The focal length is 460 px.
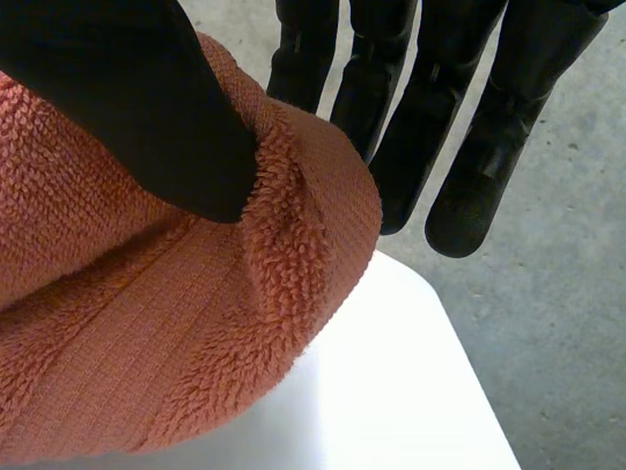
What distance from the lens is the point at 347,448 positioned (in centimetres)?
24.5

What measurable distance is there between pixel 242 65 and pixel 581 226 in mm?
492

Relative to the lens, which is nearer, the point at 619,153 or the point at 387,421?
the point at 387,421

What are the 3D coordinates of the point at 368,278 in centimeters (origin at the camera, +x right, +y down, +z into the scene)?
(6.1, 4.8, 50.0)

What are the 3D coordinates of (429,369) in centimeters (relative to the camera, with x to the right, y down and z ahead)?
(9.9, 11.5, 38.4)

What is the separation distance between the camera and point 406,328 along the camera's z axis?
0.43 meters

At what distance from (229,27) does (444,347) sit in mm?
431

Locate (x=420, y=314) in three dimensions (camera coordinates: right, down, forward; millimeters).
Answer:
(116, 85, 488)

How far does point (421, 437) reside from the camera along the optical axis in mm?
292

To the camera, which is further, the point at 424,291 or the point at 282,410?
the point at 424,291

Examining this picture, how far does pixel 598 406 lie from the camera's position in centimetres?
71.6

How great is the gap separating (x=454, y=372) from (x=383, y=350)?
86 mm

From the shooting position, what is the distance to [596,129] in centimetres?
56.7

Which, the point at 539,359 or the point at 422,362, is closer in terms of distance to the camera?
the point at 422,362

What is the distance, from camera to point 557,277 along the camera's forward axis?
2.100ft

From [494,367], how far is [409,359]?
391 mm

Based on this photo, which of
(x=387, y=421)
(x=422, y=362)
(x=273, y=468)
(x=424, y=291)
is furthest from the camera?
(x=424, y=291)

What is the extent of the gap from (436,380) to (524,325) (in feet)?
1.20

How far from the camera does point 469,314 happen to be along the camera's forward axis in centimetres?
66.6

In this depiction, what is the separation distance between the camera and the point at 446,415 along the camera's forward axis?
333mm

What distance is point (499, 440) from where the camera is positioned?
13.58 inches

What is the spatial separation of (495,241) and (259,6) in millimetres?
426

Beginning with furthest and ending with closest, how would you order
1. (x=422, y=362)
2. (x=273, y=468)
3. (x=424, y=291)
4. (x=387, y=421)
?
(x=424, y=291) > (x=422, y=362) > (x=387, y=421) > (x=273, y=468)
